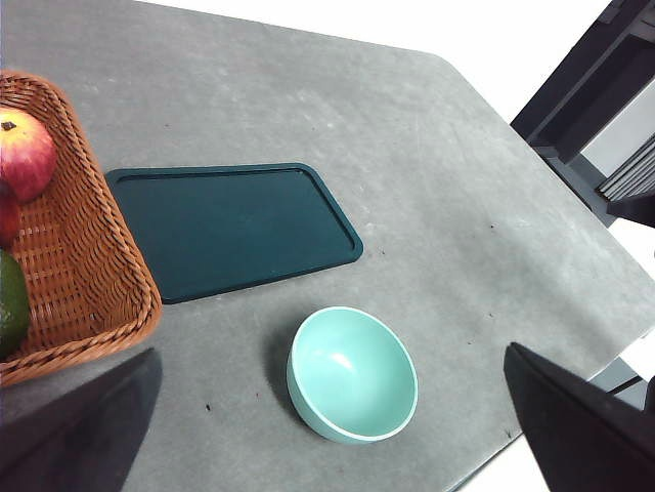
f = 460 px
- what depth is point (102, 277) at
Tell me briefly.
- Looks like 370 mm.
- Estimate the distance between the camera and the teal bowl at (353, 374). Tell me briefly.
- Maybe 445 mm.
- Estimate the distance between the camera and point (201, 434). Answer in a sentence.
- The depth is 361 mm.
- What's the z-distance of point (524, 204) from the camera? Tell me briefly.
- Estimated at 870 mm.
